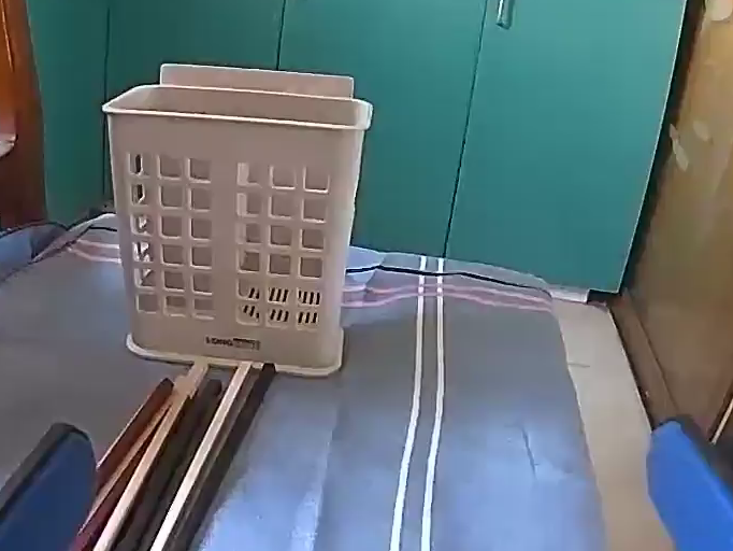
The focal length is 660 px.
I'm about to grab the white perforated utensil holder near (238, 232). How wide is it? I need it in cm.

13.3 centimetres.

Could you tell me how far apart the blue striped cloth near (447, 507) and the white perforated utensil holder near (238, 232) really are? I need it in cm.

18.0 centimetres.

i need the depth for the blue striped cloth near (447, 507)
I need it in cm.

29.1 centimetres.

